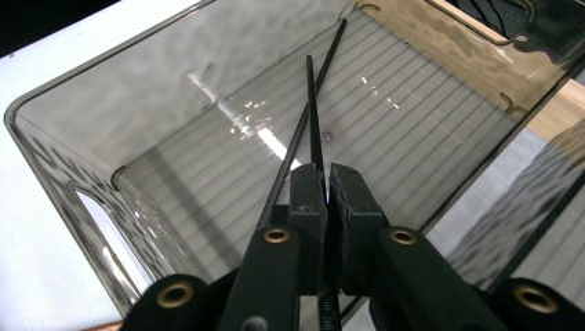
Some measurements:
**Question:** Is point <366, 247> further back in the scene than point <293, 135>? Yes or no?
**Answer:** no

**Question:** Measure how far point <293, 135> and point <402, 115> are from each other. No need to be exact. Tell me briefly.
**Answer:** ~8cm

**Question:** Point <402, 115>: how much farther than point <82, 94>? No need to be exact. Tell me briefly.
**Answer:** That's about 7cm.

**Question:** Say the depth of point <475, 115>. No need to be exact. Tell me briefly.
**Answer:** Depth: 22cm.

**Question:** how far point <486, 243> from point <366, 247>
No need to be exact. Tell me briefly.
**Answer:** 10cm

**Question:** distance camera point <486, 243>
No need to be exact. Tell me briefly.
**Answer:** Somewhere near 14cm.

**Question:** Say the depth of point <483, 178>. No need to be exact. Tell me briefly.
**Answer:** Approximately 20cm.

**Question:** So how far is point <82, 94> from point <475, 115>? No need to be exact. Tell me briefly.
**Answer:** Roughly 25cm in a straight line.

